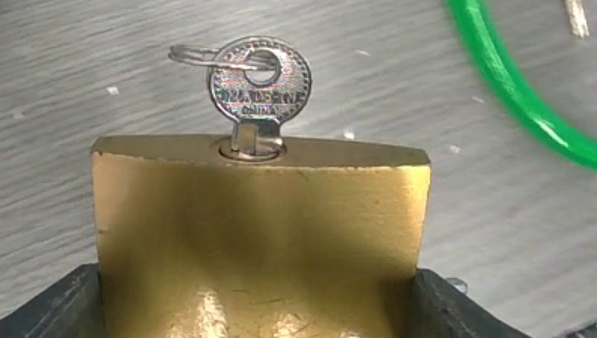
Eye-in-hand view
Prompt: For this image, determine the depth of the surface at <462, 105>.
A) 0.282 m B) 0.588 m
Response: A

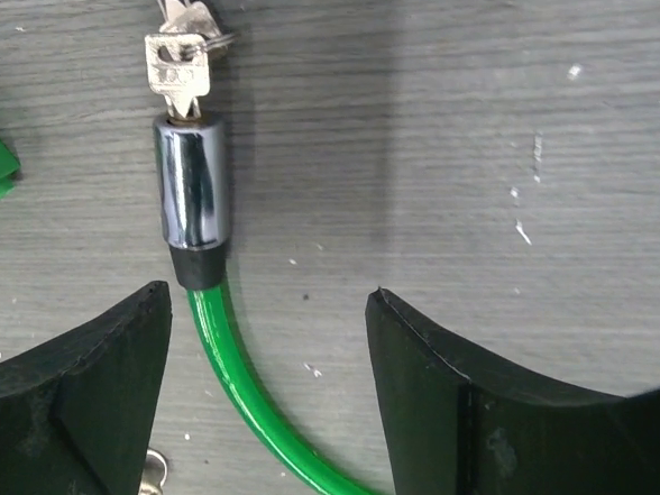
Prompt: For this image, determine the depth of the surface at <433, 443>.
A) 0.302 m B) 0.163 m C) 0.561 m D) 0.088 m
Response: D

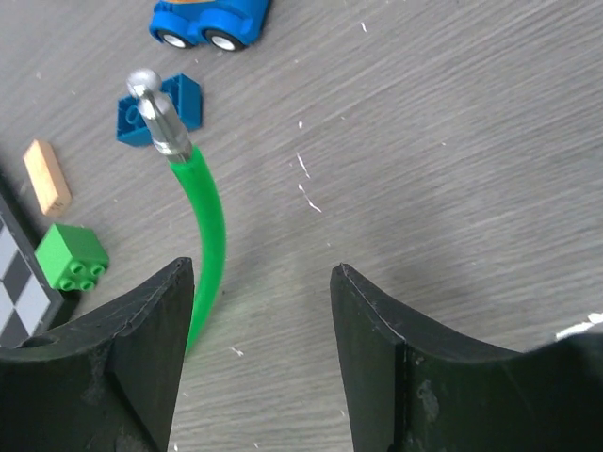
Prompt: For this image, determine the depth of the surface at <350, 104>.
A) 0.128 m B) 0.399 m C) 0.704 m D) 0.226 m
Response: D

